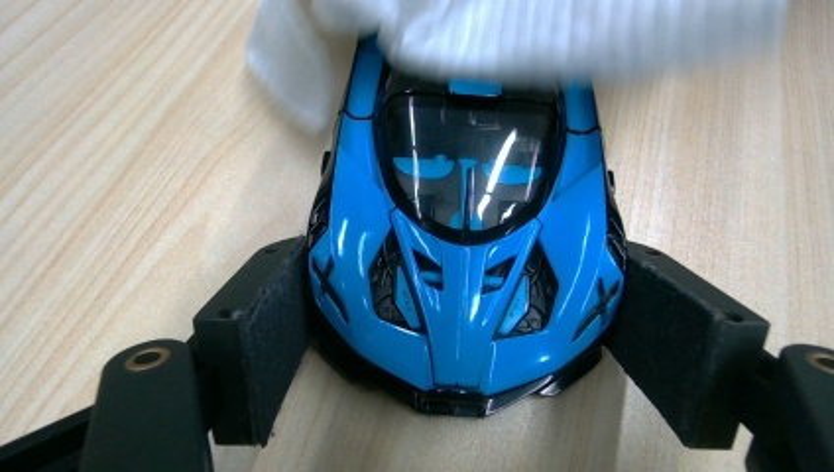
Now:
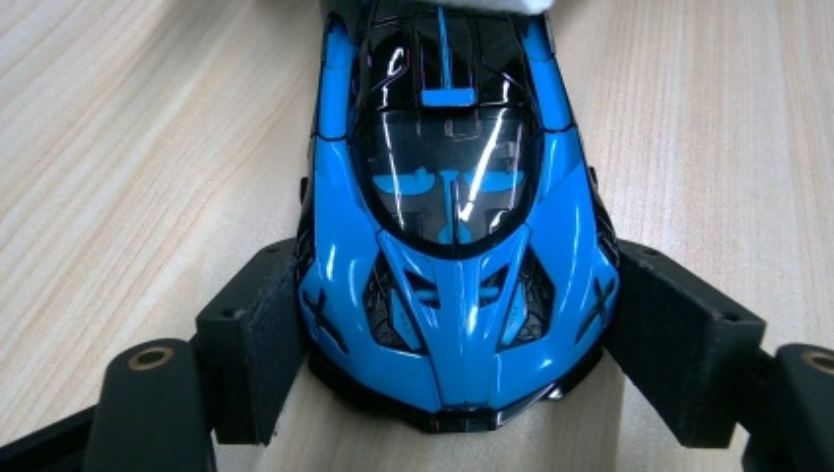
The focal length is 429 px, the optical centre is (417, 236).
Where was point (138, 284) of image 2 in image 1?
[144, 246]
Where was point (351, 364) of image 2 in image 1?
[345, 331]
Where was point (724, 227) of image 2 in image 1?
[736, 224]
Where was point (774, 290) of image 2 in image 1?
[783, 289]
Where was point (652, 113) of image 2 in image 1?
[667, 107]
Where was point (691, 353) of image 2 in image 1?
on the gripper
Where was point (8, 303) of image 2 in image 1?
[19, 257]
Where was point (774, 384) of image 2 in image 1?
on the gripper
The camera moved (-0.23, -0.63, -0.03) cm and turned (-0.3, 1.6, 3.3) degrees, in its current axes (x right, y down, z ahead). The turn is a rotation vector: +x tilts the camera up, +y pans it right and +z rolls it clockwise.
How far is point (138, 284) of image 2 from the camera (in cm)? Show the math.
In image 1: (144, 246)
Lens distortion: small
Without the rotation = (144, 246) rotated by (0.3, -1.6, -3.3) degrees = (128, 260)
Shift in y = 260 − 284 = -24 px
Pixels from centre = 260 − 236 = 24 px
Depth = (focal length × move down − pixels from centre × move ahead) ÷ shift = (429 × (-0.63) − 24 × (-0.03)) ÷ (-24) = (-270.27 − (-0.72)) ÷ (-24) = -269.55 ÷ (-24) = 11.2 cm
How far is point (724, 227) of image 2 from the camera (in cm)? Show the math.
In image 1: (736, 224)
Lens distortion: small
Without the rotation = (736, 224) rotated by (0.3, -1.6, -3.3) degrees = (717, 204)
Shift in y = 204 − 227 = -23 px
Pixels from centre = 204 − 236 = -32 px
Depth = (focal length × move down − pixels from centre × move ahead) ÷ shift = (429 × (-0.63) − (-32) × (-0.03)) ÷ (-23) = (-270.27 − 0.96) ÷ (-23) = -271.23 ÷ (-23) = 11.8 cm
